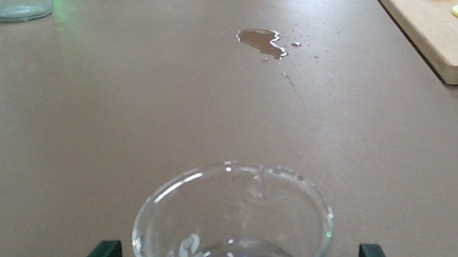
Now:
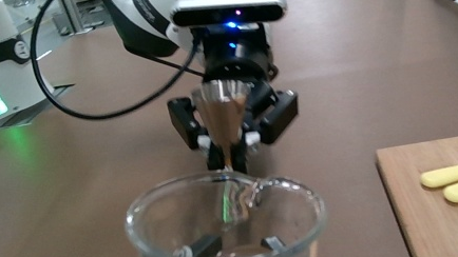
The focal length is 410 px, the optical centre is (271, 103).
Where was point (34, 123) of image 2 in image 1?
out of view
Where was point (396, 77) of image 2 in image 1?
out of view
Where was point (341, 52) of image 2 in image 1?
out of view
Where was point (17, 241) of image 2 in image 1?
out of view
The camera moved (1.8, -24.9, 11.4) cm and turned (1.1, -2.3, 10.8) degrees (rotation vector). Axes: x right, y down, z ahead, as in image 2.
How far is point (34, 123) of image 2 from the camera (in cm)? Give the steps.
Match in image 1: out of view, so can't triangulate
Depth by eye ≈ 78.5 cm
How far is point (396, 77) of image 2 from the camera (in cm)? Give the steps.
Match in image 1: out of view, so can't triangulate
Depth by eye ≈ 68.0 cm
